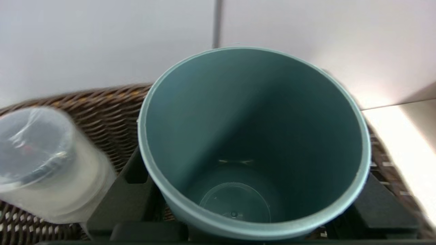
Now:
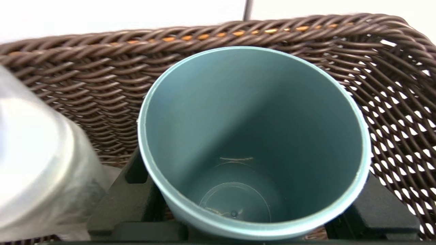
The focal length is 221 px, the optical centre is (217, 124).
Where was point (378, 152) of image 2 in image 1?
hidden
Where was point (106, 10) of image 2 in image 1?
[118, 74]
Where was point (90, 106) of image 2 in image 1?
[103, 136]
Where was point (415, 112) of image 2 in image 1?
hidden
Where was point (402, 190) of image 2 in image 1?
hidden
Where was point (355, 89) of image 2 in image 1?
hidden
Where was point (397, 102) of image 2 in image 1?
hidden
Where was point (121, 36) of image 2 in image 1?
[128, 90]
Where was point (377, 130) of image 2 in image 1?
hidden
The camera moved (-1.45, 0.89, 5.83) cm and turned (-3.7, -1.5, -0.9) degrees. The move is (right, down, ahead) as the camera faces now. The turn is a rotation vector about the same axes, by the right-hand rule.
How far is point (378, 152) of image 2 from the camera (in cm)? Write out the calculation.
Same point in image 1: hidden, so can't triangulate
Depth by eye ≈ 16.9 cm
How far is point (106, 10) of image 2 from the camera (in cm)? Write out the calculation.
Same point in image 1: (118, 74)
Lens distortion: small
With the camera's turn undone = (118, 74) rotated by (3.7, 1.5, 0.9) degrees = (124, 58)
Parallax in y = 58 - 10 = 48 px
Pixels from centre = 58 - 124 = -66 px
Depth = (focal length * move down - pixels from centre * move ahead) / parallax = (221 * 0.89 - (-66) * 5.83) / 48 = (196.69 - (-384.78)) / 48 = 581.47 / 48 = 12.1 cm
